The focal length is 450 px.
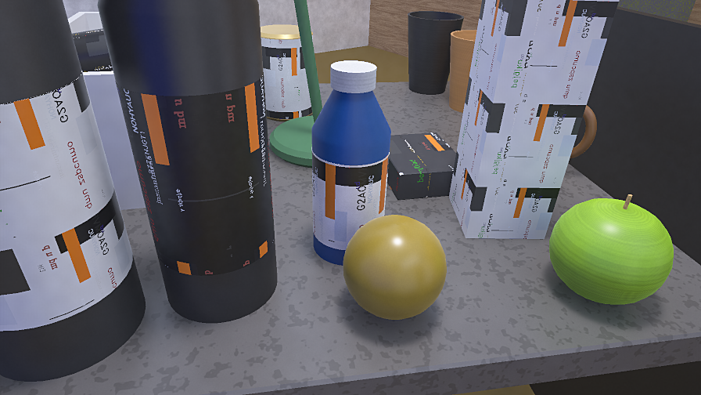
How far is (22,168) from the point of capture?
0.636 feet

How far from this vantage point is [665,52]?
0.58 m

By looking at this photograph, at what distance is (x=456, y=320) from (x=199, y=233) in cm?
17.3

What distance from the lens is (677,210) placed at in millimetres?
578

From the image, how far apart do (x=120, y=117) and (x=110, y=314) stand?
0.17 metres

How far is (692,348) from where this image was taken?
0.982ft

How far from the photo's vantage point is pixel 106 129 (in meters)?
0.36

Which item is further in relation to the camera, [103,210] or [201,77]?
[103,210]

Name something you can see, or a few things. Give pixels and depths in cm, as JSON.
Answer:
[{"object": "bottle", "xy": [348, 159], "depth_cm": 29.4}, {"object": "cup", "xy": [430, 49], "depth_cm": 66.5}, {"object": "ball", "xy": [394, 267], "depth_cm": 25.7}, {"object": "box", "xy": [420, 166], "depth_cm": 42.6}]

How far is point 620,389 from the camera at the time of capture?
0.70 metres

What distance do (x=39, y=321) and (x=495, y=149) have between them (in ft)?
1.00

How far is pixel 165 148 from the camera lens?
0.23m

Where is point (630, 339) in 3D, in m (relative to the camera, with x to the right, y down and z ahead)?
(0.180, 0.091, 0.287)

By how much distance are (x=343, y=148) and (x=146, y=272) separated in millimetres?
173

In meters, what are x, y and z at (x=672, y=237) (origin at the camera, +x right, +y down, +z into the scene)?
(0.425, 0.053, 0.589)

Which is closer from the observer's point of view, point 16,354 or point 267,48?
point 16,354

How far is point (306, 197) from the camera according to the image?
42.5cm

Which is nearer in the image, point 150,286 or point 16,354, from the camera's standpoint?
point 16,354
